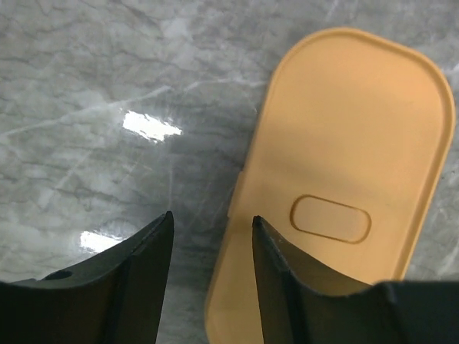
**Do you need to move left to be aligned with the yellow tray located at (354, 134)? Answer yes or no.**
no

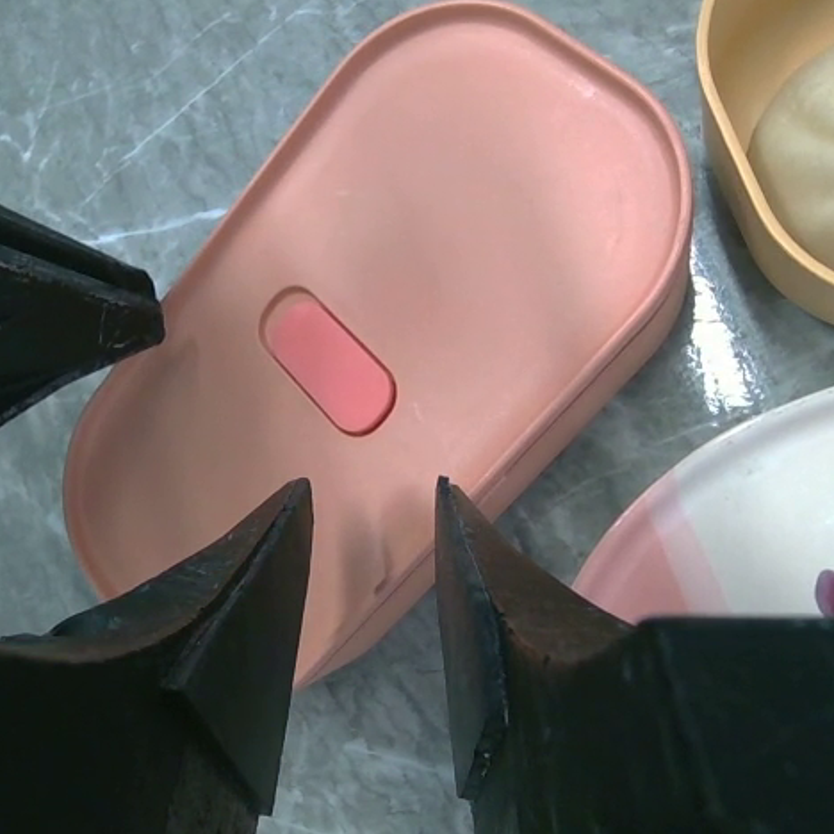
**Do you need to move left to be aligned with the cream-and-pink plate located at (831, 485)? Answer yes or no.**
no

